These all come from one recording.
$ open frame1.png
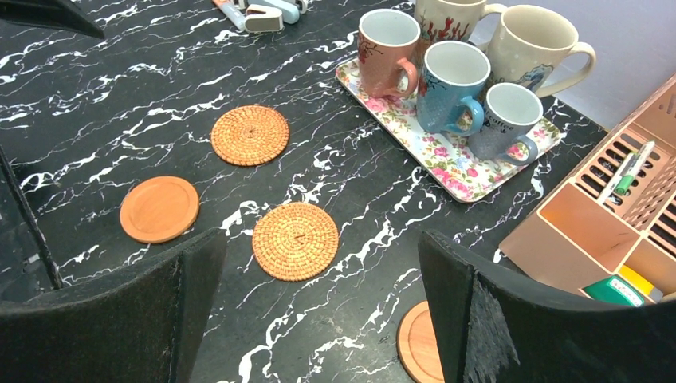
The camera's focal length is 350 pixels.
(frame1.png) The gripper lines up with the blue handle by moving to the right.
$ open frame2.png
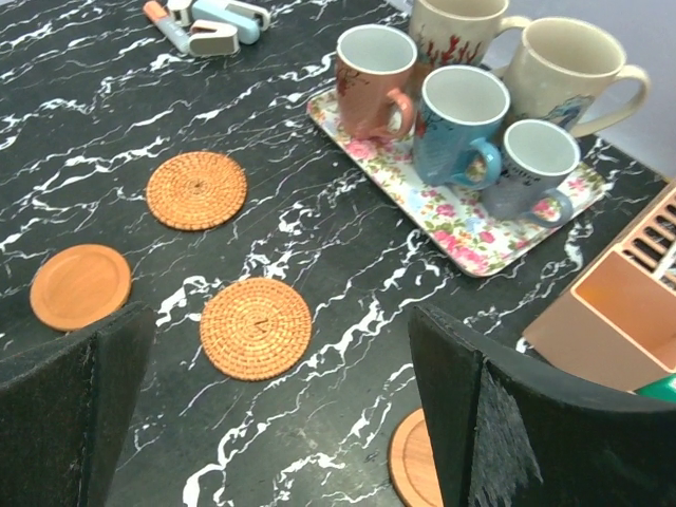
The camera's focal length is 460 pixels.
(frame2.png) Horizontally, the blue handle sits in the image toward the right.
